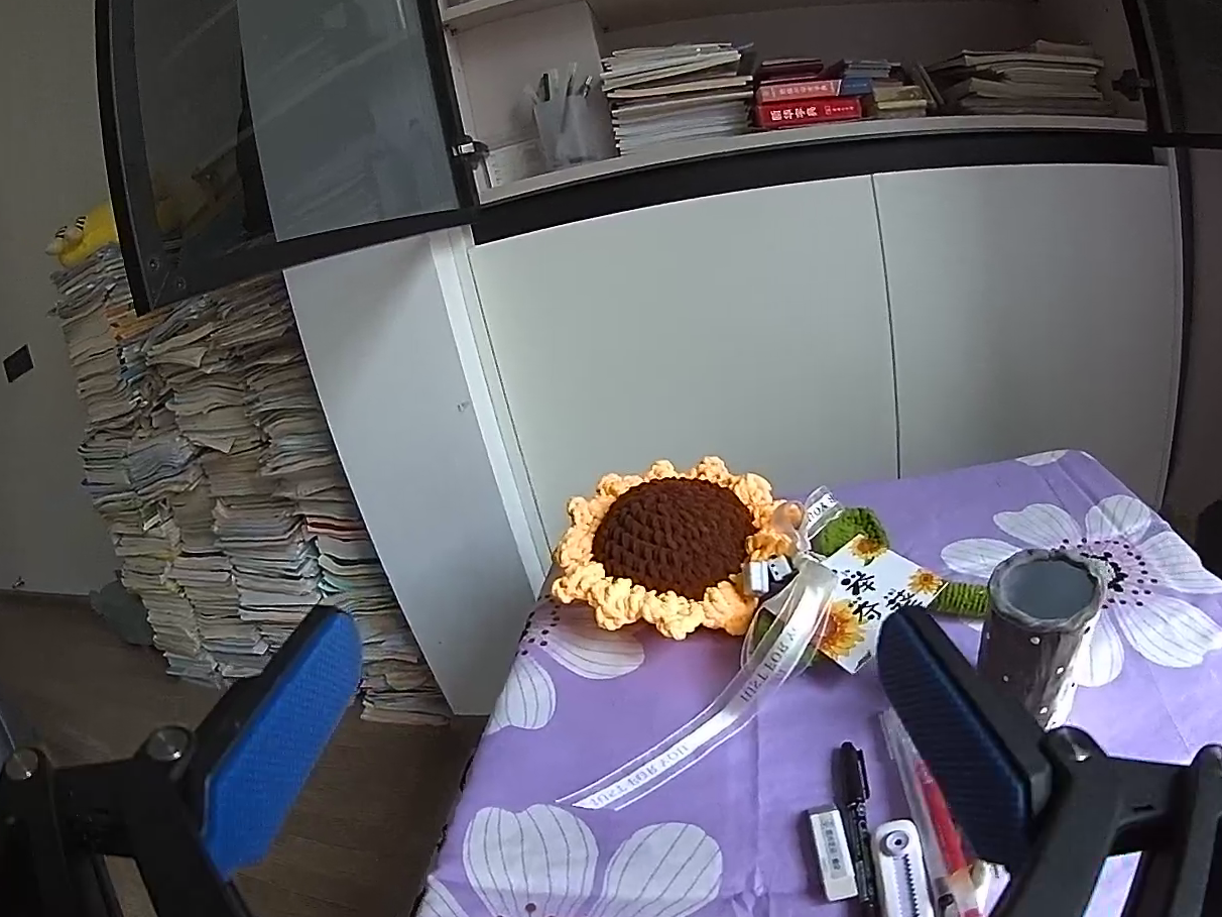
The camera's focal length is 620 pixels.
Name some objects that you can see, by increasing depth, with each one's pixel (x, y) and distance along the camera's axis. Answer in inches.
- white eraser: [829, 836], 10.2 in
- gray cylindrical pen holder: [1045, 605], 10.4 in
- white ribbon: [771, 658], 14.6 in
- white greeting card: [874, 582], 16.4 in
- crocheted sunflower: [664, 548], 18.1 in
- book: [792, 90], 26.0 in
- book: [782, 114], 26.6 in
- newspaper stack: [213, 470], 38.8 in

